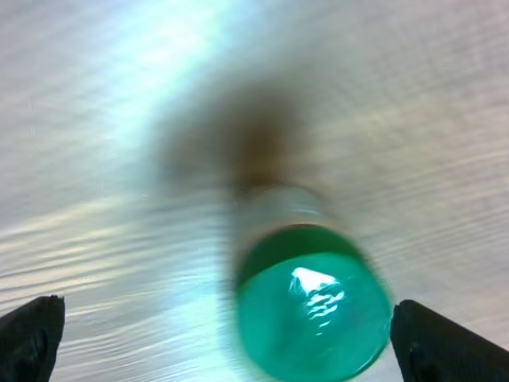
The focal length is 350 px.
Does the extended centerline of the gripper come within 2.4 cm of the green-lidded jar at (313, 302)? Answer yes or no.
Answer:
No.
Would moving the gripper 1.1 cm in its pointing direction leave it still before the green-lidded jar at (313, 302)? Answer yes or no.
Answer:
Yes.
